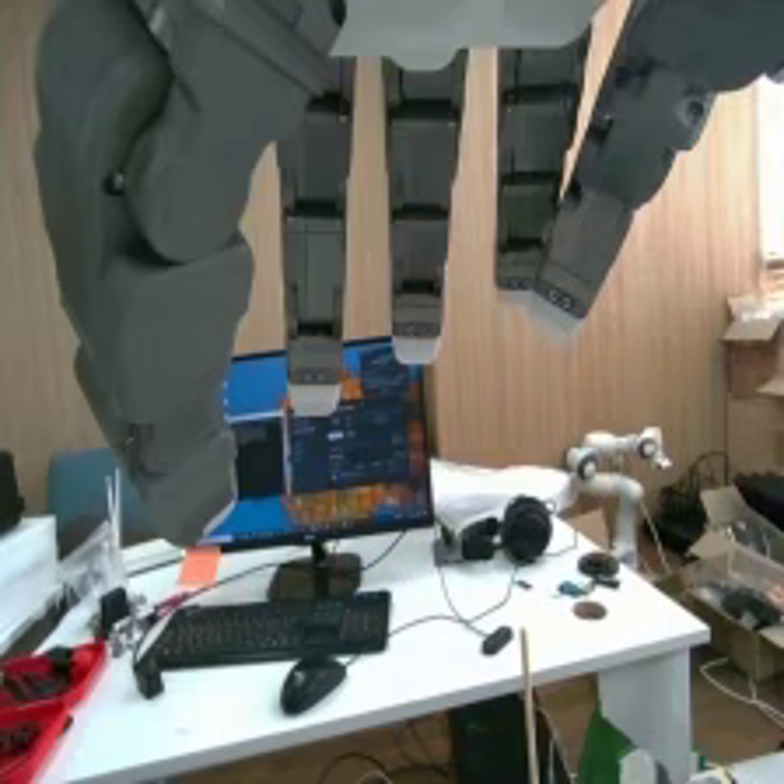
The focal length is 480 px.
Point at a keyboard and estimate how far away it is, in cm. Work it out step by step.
Pixel: (218, 635)
Opposite edges: (158, 640), (388, 621)
Span in the image = √((388 − 158)² + (640 − 621)²) = 231 px
Physical span ≈ 43.5 cm
Depth = focal length × physical span / span in the image = 480 × 43.5 / 231 = 90.4 cm
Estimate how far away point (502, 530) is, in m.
1.074
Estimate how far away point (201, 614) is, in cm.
96.4
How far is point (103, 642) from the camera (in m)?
0.886
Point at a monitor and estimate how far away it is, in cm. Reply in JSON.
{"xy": [362, 470], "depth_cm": 105.7}
